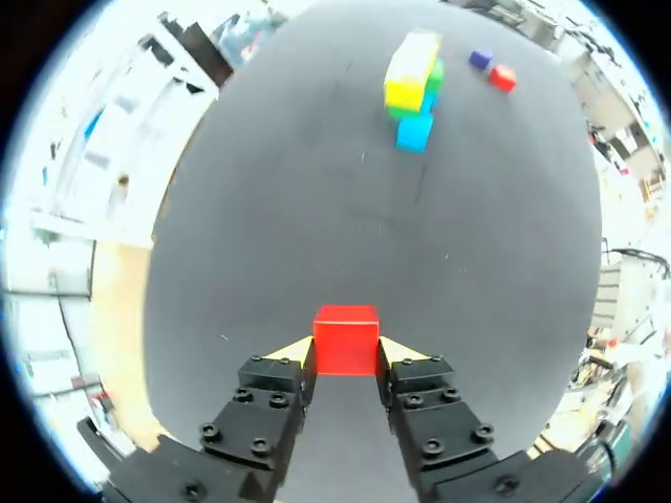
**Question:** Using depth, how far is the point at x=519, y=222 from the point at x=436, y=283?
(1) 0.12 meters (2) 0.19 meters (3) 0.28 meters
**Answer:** (1)

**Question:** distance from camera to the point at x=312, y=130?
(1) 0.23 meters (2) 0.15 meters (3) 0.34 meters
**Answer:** (1)

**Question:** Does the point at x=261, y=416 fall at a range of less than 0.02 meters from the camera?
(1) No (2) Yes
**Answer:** (1)

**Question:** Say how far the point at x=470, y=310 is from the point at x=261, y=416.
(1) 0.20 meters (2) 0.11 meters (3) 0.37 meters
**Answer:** (1)

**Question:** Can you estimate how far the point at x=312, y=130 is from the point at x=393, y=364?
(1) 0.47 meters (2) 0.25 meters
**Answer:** (2)

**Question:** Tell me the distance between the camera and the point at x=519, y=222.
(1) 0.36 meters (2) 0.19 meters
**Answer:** (2)

